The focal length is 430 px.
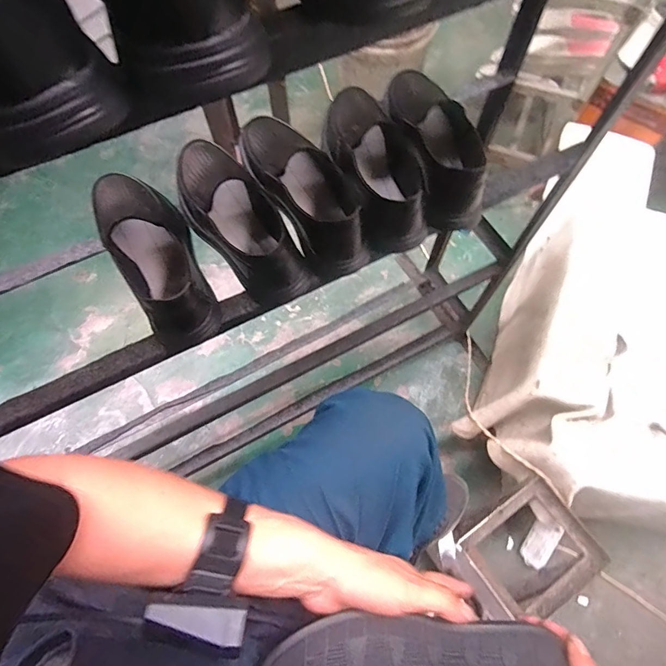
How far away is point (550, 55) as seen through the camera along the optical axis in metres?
1.15

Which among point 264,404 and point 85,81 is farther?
point 264,404

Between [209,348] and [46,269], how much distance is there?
680 millimetres

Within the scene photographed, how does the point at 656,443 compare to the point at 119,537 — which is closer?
the point at 119,537

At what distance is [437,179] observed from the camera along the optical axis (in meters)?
0.54

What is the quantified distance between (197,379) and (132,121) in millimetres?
1004

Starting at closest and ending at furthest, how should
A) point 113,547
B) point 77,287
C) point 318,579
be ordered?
point 113,547 < point 318,579 < point 77,287

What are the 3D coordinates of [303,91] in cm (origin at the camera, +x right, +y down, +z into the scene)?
(-11.3, -91.7, 161.9)

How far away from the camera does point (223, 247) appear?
19.47 inches

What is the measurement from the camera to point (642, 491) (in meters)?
0.77

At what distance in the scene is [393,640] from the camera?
1.151 ft

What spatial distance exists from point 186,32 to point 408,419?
1.107ft

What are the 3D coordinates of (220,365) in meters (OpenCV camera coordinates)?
(-0.315, 0.092, 1.189)

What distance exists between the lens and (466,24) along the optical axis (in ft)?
6.09

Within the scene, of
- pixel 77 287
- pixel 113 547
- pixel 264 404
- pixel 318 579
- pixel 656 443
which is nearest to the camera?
pixel 113 547

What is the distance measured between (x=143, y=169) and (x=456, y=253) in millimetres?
1161

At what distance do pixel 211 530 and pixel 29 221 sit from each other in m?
1.51

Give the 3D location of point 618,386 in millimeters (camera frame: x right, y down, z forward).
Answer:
(555, 104, 829)

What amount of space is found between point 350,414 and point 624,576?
1.00m

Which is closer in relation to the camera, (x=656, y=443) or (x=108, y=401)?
(x=656, y=443)

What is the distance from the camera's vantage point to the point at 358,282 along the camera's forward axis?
1.32 metres

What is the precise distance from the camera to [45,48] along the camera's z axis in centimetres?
19.1

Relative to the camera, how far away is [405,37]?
126.6 centimetres
